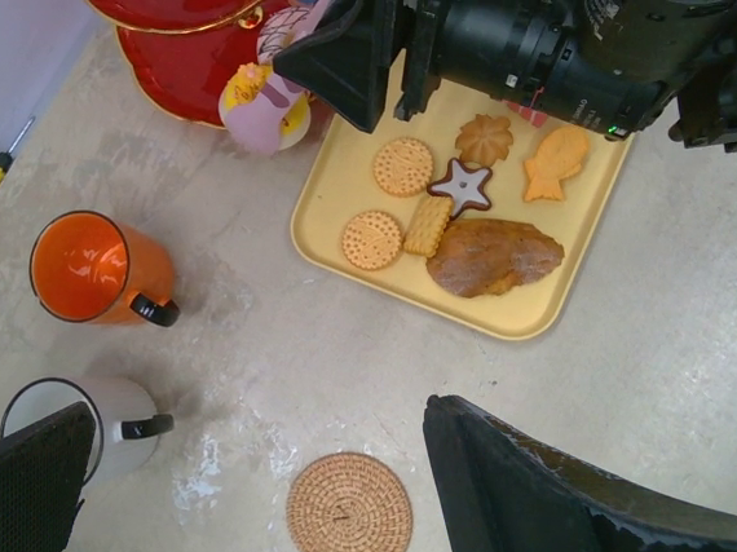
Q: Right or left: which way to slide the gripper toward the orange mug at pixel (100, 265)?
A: Left, I think.
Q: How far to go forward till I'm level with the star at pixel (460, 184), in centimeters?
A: About 29.0 cm along the axis.
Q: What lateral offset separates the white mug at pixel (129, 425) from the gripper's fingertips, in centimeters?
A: Roughly 11.3 cm to the left.
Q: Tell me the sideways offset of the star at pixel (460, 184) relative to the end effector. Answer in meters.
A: Probably 0.138 m to the right.
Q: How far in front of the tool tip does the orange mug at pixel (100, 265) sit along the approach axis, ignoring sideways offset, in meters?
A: Around 0.275 m to go.
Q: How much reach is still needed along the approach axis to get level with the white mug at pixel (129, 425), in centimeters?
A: 13.2 cm in the pointing direction.
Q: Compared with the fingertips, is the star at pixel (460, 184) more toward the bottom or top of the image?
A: The star at pixel (460, 184) is closer to the top edge than the fingertips.
